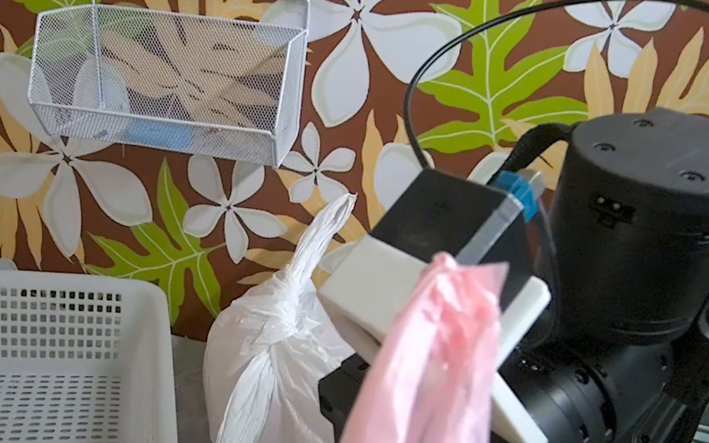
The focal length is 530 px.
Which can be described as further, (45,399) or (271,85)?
(271,85)

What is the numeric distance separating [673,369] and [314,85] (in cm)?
48.9

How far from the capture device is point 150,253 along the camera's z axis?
731 mm

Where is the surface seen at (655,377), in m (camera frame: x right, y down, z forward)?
(0.122, 0.062, 0.234)

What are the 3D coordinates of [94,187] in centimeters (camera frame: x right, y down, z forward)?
(-36.3, -4.3, 70.4)

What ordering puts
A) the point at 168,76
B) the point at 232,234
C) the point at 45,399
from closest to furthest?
the point at 45,399
the point at 168,76
the point at 232,234

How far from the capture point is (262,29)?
2.062 ft

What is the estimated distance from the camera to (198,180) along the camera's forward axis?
694 mm

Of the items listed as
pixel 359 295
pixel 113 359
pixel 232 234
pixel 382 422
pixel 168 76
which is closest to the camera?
pixel 382 422

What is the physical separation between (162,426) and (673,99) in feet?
1.99

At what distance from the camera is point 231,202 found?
27.61 inches

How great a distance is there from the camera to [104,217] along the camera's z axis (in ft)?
2.35

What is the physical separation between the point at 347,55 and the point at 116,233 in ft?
1.28

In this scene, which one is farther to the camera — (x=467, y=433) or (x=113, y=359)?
(x=113, y=359)

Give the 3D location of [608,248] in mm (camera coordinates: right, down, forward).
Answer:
(82, 10, 189)

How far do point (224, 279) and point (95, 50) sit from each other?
1.048 ft

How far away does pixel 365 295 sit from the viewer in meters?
0.13

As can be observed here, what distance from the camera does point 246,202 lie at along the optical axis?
700 millimetres

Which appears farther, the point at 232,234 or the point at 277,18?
the point at 232,234

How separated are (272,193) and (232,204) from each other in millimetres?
57

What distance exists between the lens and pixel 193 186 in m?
0.70

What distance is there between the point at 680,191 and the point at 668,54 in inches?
20.49

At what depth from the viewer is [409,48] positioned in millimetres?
629
